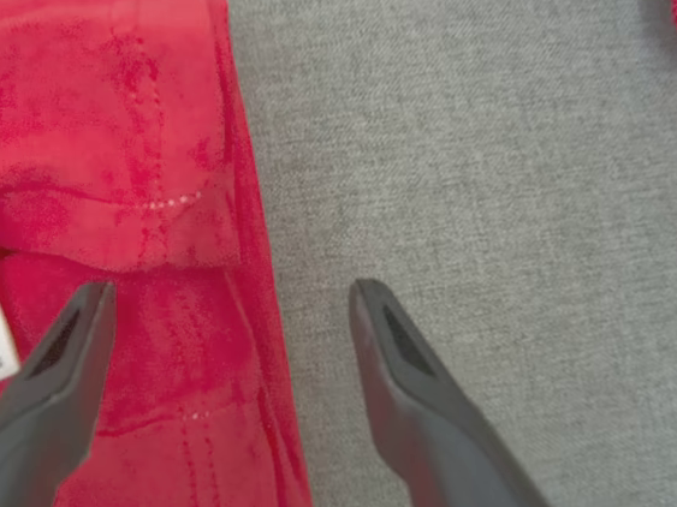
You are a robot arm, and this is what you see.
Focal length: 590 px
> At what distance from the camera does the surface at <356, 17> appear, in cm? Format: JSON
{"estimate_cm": 14.0}
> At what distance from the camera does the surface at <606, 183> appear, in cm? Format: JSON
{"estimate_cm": 14.0}
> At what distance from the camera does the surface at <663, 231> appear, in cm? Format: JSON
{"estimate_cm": 14.0}
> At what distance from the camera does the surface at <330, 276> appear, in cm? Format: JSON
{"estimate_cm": 12.9}
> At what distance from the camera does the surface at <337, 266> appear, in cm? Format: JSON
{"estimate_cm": 13.0}
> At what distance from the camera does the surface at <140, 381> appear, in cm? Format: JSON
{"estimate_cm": 10.9}
